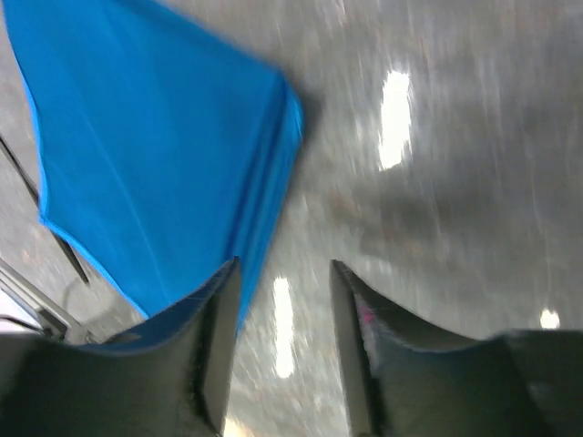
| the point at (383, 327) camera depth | 79 mm |
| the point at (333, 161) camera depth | 152 mm |
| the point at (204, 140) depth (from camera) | 192 mm |
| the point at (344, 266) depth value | 134 mm |
